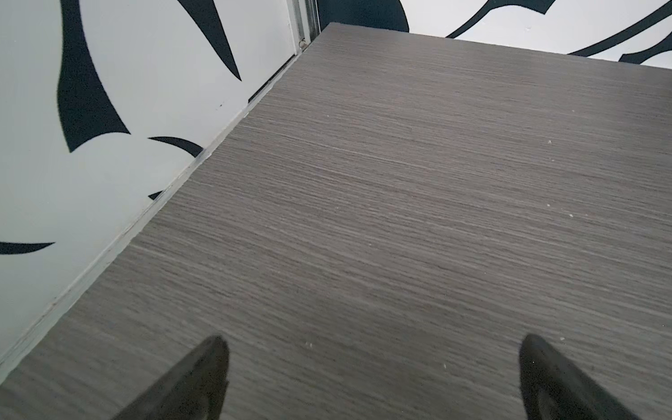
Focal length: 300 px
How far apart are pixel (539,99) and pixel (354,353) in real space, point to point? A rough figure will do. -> 0.29 meters
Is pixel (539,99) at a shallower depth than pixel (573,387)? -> no
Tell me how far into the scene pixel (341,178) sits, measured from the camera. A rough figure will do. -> 0.24 meters
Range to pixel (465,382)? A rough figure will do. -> 0.15 meters
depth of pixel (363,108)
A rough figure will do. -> 0.30 meters
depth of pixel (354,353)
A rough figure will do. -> 0.16 meters
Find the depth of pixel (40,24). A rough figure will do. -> 0.20 meters
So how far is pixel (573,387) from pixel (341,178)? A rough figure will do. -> 0.19 meters
